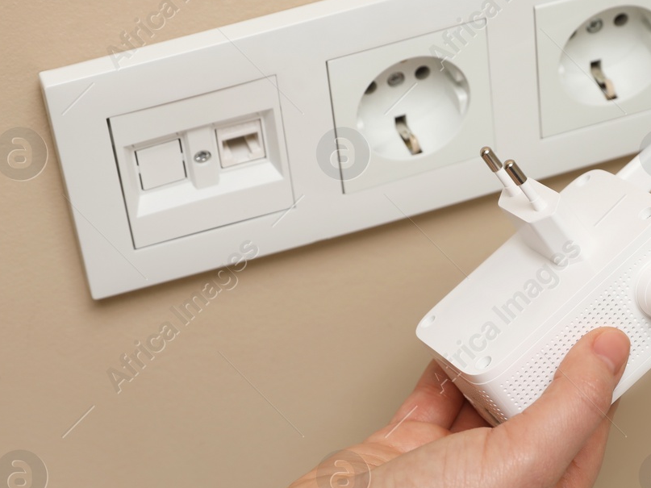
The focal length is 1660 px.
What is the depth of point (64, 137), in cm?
51.3
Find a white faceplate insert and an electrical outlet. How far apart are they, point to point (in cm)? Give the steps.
White faceplate insert: at (202, 162), depth ≈ 54.0 cm
Electrical outlet: at (412, 106), depth ≈ 56.2 cm
Offset across the image ≈ 7.0 cm
Depth offset = 56.2 − 54.0 = 2.2 cm
Distance = √(offset across the image² + depth offset²) = √(7.0² + 2.2²) = 7.3 cm
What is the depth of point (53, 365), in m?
0.55
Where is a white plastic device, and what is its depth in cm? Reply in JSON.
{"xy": [594, 272], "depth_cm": 51.9}
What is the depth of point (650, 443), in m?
0.68
